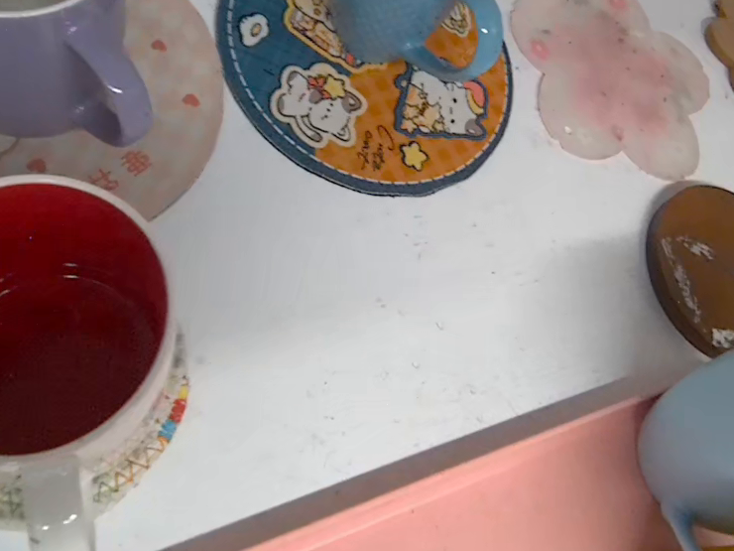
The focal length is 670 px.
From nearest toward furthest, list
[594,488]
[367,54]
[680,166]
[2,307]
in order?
[2,307], [594,488], [367,54], [680,166]

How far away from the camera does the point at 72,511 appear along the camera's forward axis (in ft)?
0.666

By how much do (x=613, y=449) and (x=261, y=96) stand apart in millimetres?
252

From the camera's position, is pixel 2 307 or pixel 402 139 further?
pixel 402 139

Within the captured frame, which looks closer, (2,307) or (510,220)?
(2,307)

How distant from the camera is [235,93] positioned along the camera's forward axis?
35.2 centimetres

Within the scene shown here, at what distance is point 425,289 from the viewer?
34.7 cm

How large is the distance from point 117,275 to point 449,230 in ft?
0.572

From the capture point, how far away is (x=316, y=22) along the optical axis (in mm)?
383

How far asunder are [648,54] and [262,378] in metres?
0.346

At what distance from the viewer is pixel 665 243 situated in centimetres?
39.1

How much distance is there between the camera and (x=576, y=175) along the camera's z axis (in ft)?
1.328

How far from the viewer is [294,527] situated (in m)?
0.290

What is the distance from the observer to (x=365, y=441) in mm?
311

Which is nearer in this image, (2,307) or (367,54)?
(2,307)

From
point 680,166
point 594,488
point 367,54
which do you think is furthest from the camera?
point 680,166

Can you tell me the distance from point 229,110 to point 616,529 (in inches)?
10.95

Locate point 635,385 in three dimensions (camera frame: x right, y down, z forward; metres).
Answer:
(0.148, 0.056, 0.365)

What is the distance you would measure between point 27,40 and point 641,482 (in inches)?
13.13

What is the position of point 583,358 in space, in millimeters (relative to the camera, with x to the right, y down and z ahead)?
(119, 42, 361)

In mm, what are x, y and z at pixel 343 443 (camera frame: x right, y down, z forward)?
(-10, 71, 308)

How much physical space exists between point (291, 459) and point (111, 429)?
112mm

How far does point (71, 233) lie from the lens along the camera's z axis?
9.74 inches
